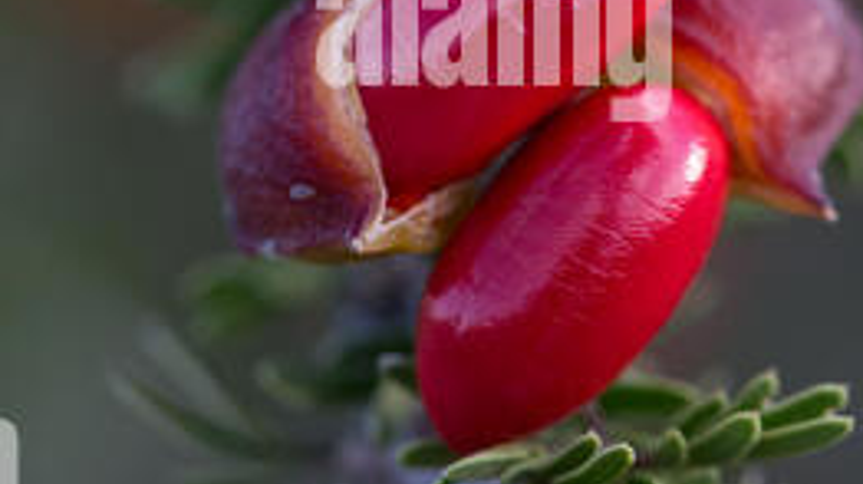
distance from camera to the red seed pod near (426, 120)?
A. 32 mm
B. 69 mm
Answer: B
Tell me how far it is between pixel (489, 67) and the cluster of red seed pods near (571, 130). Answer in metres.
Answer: 0.003 m.
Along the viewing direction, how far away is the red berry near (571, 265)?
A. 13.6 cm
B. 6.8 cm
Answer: B
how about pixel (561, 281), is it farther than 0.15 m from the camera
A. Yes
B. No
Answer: B
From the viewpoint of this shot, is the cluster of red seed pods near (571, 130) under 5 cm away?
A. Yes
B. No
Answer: B
